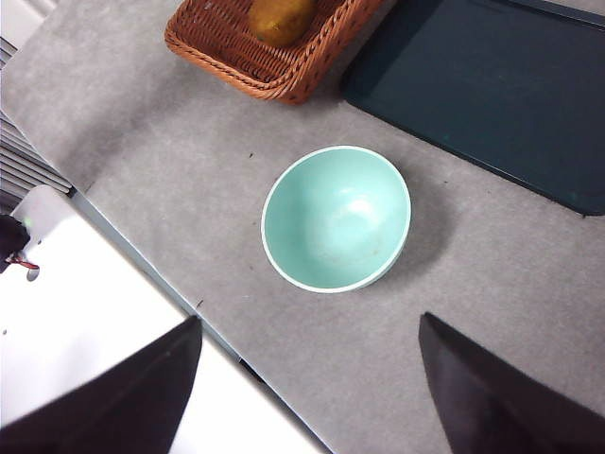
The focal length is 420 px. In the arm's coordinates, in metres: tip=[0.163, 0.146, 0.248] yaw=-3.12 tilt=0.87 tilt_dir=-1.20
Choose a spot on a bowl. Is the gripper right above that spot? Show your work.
Bowl: pixel (337, 212)
Where the gripper would land: (422, 385)
Offset right in the image ≈ -0.059 m
Offset up in the image ≈ 0.144 m
Image right, in the arm's axes = (cos(yaw), sin(yaw)) = (cos(-3.12), sin(-3.12)) = (-1.000, -0.022)
Image up, in the arm's axes = (-sin(yaw), cos(yaw)) = (0.022, -1.000)
Move = offset right × image right + offset up × image up = -0.059 × (-1.000, -0.022) + 0.144 × (0.022, -1.000) = (0.062, -0.143) m
Target = tip + move = (0.163, 0.146) + (0.062, -0.143) = (0.225, 0.003) m
Length of the move = √(0.062² + (-0.143)²) = 0.156 m
Lined up (within 0.02 m)? 0.156 ≥ 0.02, so no
